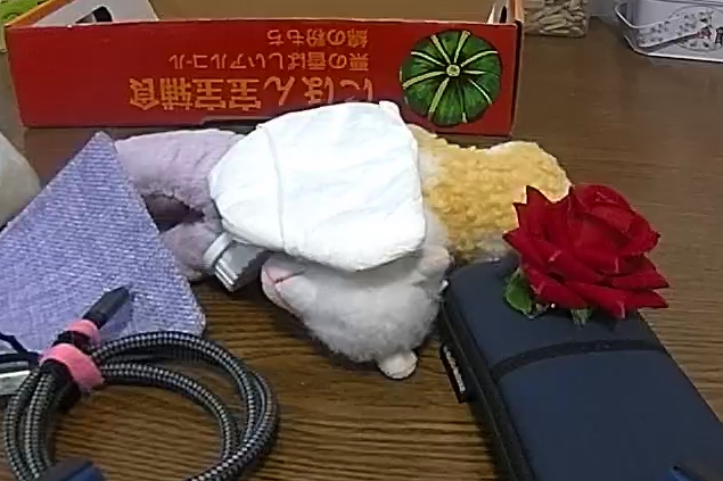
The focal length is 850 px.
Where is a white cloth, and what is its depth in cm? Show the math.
Location: (323, 184)
Edge pixels: (214, 201), (420, 179)
Size in the image = √((420 − 214)² + (201 − 179)²) = 207 px
Actual size ≈ 7.5 cm
Depth = focal length × actual size ÷ size in the image = 850 × 7.5 ÷ 207 = 30.8 cm
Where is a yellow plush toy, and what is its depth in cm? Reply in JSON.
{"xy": [475, 190], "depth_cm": 32.9}
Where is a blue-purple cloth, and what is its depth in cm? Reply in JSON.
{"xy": [83, 241], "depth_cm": 33.6}
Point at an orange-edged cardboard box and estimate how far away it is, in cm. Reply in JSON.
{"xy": [153, 41], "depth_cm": 48.2}
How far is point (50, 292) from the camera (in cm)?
33.8
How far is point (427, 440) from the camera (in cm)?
27.4
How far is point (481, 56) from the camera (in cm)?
46.8
